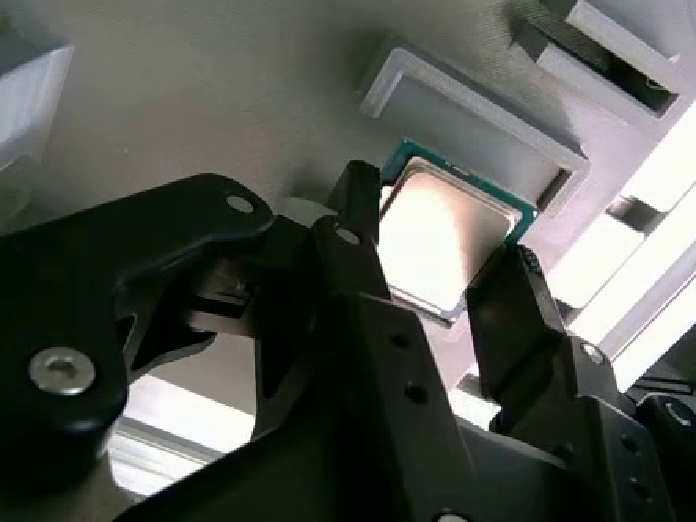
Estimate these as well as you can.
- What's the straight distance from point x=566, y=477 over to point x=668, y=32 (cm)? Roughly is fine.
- The vector from point x=566, y=477 to point x=668, y=32 has a length of 11 cm.
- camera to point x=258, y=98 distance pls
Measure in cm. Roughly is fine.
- By my estimate, point x=258, y=98 is 16 cm from the camera.
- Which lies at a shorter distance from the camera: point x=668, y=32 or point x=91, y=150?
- From the camera's viewpoint, the closer of point x=668, y=32 and point x=91, y=150 is point x=668, y=32.
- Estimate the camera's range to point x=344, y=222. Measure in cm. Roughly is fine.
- Measured from the camera, point x=344, y=222 is 12 cm away.
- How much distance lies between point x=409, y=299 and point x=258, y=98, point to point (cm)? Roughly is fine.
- distance from point x=409, y=299 to point x=258, y=98 is roughly 6 cm
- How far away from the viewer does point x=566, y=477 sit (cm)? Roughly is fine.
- Point x=566, y=477 sits 8 cm from the camera.
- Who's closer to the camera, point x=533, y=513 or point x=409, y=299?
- Of the two, point x=533, y=513 and point x=409, y=299, the one nearest the camera is point x=533, y=513.
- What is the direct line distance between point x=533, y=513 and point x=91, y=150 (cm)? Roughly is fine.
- As the crow flies, point x=533, y=513 to point x=91, y=150 is 15 cm.
